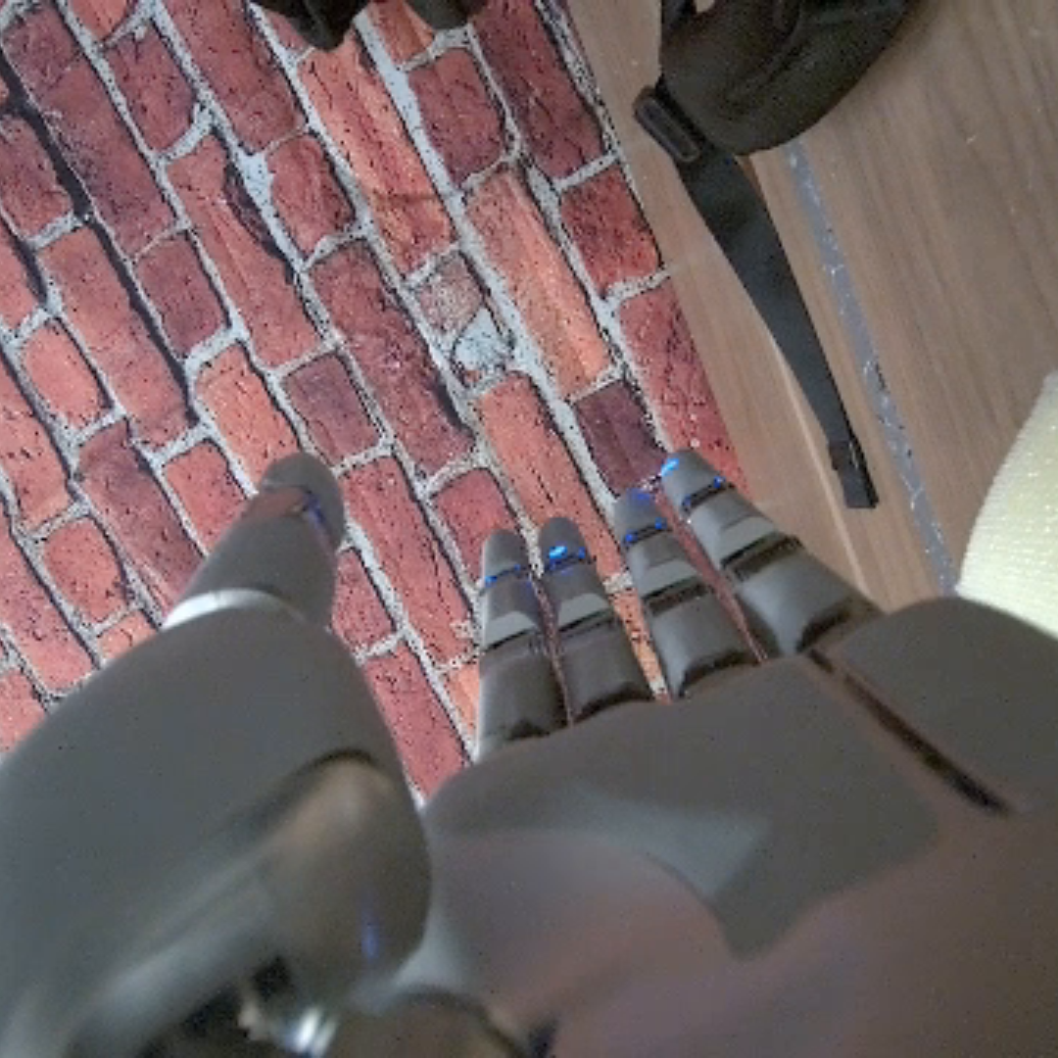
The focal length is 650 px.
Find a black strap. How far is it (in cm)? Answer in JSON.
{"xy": [724, 195], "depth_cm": 31.8}
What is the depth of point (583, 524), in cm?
57.8
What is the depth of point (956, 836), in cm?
5.4
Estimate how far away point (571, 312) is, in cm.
54.9
